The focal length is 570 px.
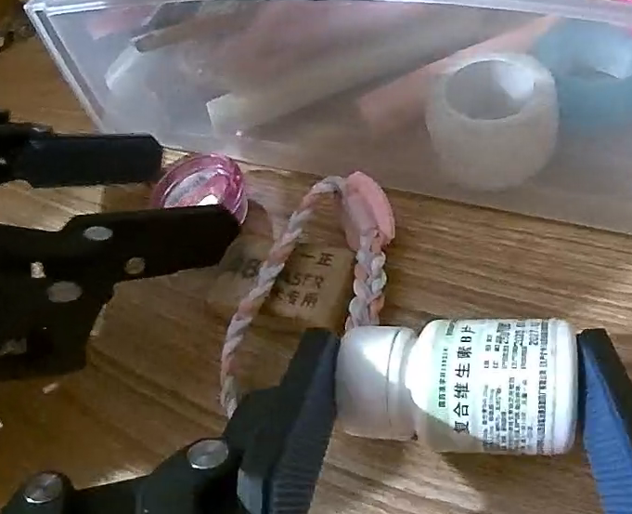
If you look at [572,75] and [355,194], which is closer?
[572,75]

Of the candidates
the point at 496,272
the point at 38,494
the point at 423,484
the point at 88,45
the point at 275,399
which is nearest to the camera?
the point at 38,494

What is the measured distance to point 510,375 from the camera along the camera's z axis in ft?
0.335

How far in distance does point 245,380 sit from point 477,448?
70 mm

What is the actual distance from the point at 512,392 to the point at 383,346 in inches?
1.12

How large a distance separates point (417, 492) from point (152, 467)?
0.073m

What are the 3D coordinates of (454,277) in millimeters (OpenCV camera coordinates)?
(38, 6, 154)

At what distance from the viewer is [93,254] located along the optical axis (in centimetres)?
13.7

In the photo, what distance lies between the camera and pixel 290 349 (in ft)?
0.514

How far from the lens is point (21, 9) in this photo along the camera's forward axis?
0.413 metres

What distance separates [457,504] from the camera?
0.119 m

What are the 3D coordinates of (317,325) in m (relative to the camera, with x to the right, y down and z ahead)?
(0.000, 0.018, 0.148)

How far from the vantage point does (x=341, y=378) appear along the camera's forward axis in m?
0.116

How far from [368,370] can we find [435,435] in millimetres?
19

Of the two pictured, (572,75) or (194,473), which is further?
(572,75)

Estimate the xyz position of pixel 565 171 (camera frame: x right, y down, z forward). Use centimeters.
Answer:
(6.3, -2.1, 13.4)

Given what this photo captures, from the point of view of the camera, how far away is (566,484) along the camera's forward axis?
0.113 metres

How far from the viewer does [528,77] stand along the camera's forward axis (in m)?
0.114

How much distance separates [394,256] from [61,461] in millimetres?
122

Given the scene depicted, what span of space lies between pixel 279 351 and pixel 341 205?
0.146 ft

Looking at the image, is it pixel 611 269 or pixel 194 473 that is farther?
pixel 611 269

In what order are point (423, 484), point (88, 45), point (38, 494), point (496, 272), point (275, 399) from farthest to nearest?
1. point (88, 45)
2. point (496, 272)
3. point (423, 484)
4. point (275, 399)
5. point (38, 494)

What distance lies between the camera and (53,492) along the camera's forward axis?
2.98 inches
